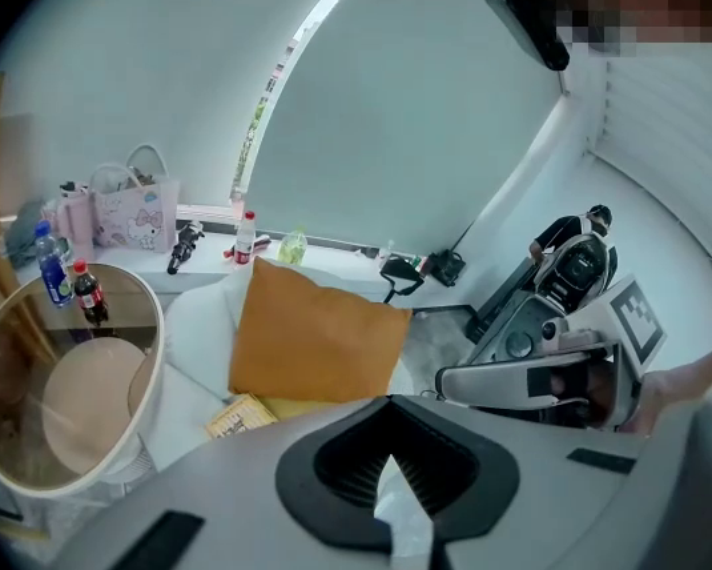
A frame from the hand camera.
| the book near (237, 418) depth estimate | 422 millimeters |
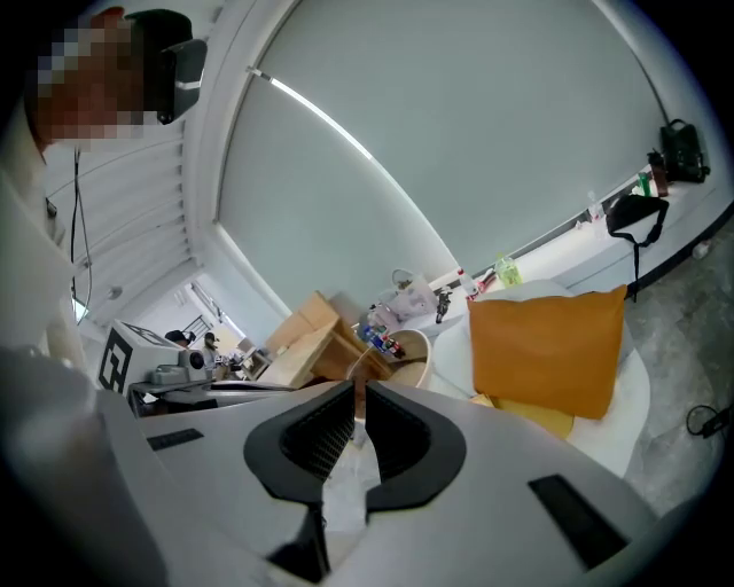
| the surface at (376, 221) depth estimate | 1036 millimeters |
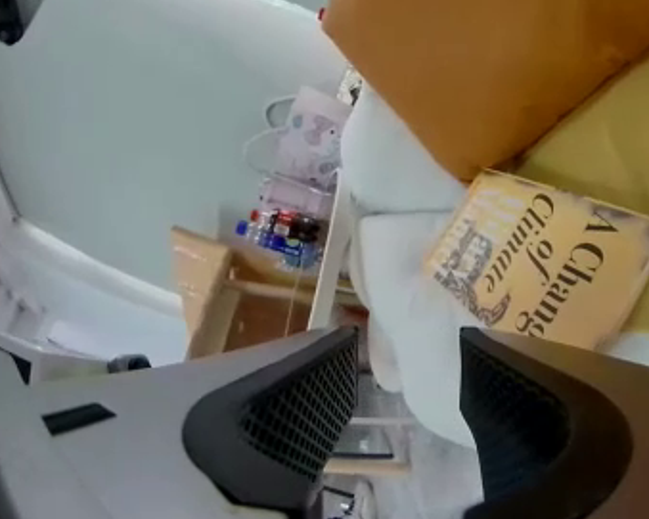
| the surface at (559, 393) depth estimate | 51 millimeters |
